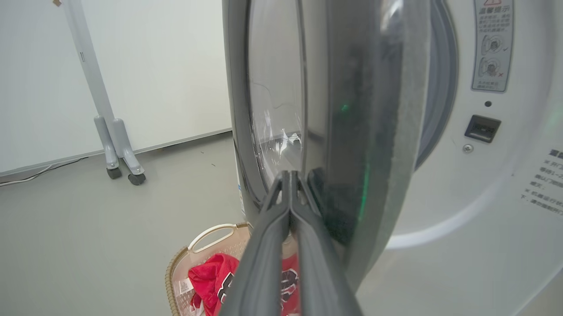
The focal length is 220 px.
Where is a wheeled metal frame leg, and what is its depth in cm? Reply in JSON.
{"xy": [137, 178], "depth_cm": 85.9}
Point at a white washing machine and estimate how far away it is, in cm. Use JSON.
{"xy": [469, 260], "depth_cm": 20.9}
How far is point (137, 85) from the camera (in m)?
0.881
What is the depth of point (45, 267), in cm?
52.8
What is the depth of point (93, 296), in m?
0.473
